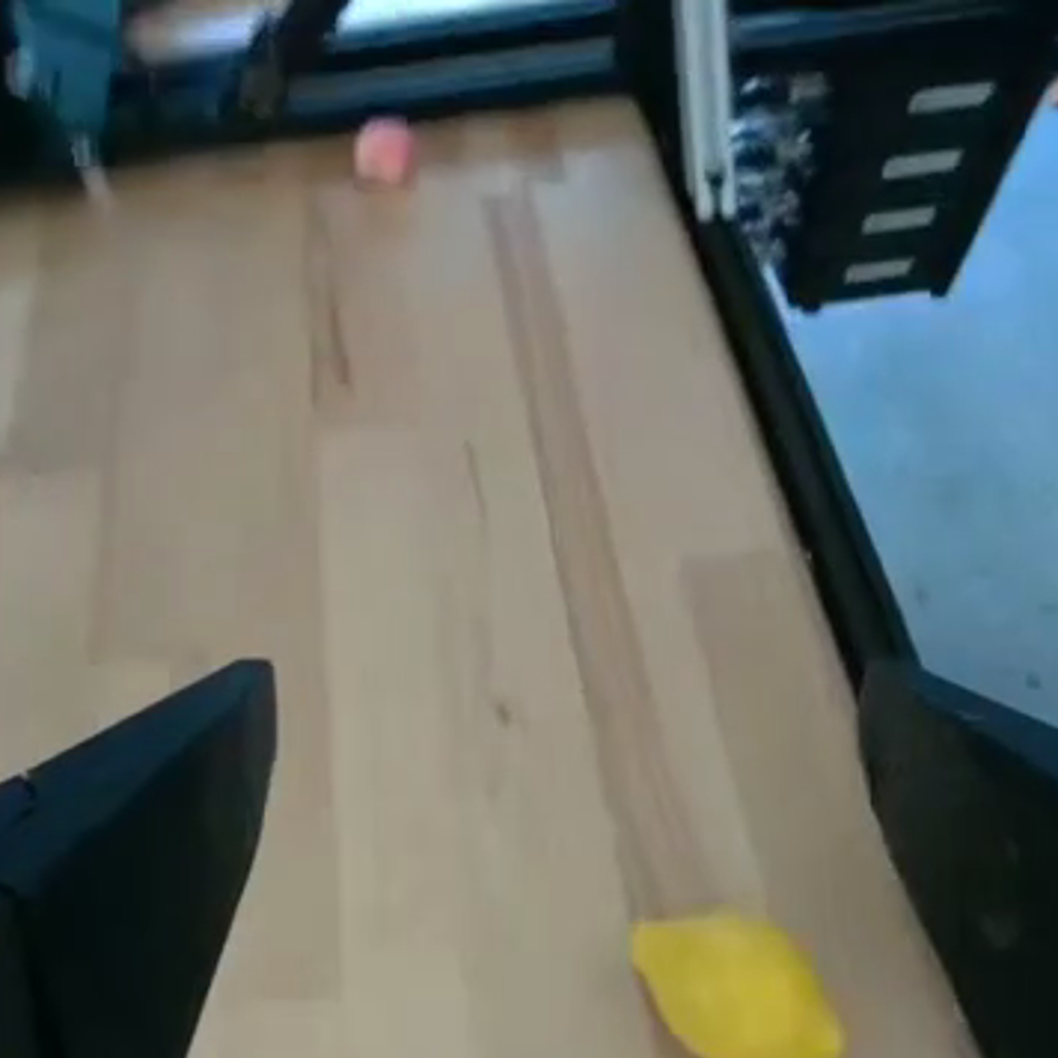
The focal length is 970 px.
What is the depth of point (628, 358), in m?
0.44
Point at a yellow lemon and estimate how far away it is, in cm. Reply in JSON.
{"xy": [735, 991], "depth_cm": 27.4}
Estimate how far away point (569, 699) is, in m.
0.36
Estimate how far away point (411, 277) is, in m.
0.48
